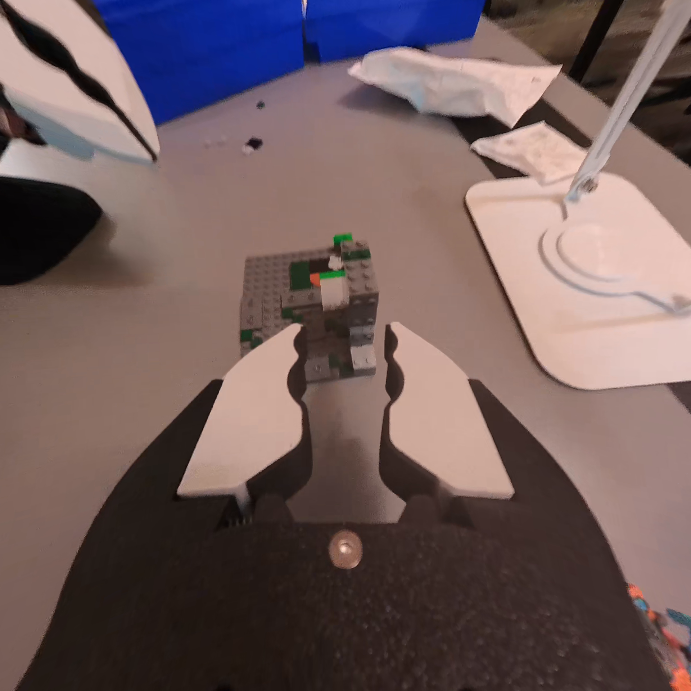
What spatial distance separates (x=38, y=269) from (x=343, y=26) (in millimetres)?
512

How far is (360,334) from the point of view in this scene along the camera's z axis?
0.613ft

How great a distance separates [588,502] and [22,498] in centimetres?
33.8

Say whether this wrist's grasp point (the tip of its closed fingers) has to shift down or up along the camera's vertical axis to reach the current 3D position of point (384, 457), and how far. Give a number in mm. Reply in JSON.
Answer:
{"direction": "down", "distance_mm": 37}

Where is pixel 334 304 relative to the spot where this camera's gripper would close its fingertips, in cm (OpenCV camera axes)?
(-0.7, -1.6, 2.6)

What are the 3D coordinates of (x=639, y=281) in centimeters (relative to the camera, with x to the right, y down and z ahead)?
(23.2, -5.0, 22.8)

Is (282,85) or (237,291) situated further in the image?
(282,85)

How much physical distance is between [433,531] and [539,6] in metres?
4.152

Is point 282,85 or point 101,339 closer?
point 101,339

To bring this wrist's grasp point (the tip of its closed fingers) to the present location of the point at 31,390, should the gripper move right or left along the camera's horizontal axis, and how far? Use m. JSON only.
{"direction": "left", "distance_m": 0.230}

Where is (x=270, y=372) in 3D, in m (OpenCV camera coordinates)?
(-0.025, 0.009, 0.096)

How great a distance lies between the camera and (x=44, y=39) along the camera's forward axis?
0.466ft

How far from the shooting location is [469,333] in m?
0.222

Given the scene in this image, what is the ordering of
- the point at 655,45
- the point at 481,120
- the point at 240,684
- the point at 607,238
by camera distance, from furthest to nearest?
the point at 481,120
the point at 607,238
the point at 655,45
the point at 240,684

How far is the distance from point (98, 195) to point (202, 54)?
0.222 meters

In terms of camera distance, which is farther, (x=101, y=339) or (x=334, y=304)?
(x=101, y=339)

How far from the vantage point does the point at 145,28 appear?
0.314 metres

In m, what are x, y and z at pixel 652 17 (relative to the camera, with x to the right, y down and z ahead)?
(2.403, -2.566, 2.268)

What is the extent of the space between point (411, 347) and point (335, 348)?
0.107 m

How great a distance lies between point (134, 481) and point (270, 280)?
0.208m

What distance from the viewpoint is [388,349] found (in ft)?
0.406

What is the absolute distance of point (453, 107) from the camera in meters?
0.346

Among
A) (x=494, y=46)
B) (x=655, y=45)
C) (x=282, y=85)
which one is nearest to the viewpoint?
(x=655, y=45)

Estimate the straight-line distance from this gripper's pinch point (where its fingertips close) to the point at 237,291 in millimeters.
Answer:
145

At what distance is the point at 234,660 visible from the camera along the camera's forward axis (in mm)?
38

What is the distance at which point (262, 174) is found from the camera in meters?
0.327

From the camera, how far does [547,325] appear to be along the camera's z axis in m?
0.217
